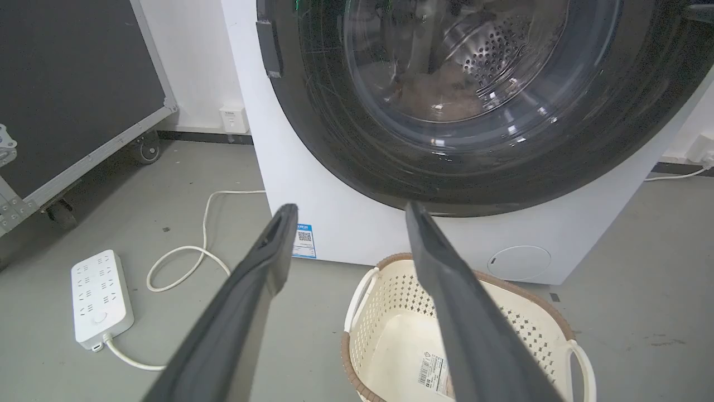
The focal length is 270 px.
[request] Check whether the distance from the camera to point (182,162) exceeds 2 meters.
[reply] nope
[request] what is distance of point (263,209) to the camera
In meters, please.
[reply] Close to 0.81 meters.
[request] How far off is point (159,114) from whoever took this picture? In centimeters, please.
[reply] Somewhere near 99 centimeters.
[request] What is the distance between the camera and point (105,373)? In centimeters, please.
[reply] I'd estimate 47 centimeters.
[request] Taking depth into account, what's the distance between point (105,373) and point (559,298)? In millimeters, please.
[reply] Somewhere around 916 millimeters.
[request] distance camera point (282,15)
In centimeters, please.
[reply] The depth is 31 centimeters.
